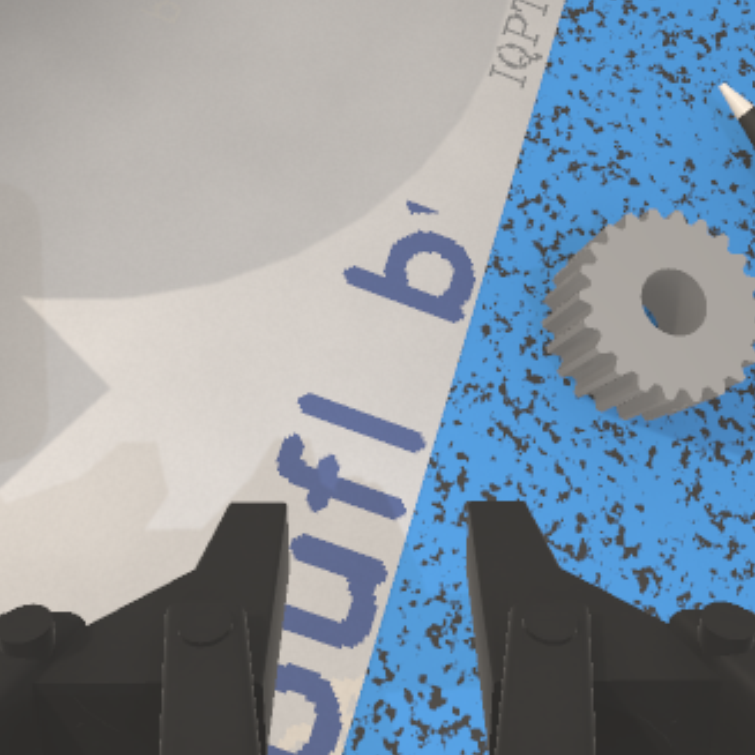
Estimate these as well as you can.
the surface at (407, 109) vertical misalignment, end effector frame - up: 0.019m
axial distance tip to the gear - 0.081m
the surface at (407, 109) forward distance from tips along the tool axis - 0.109m
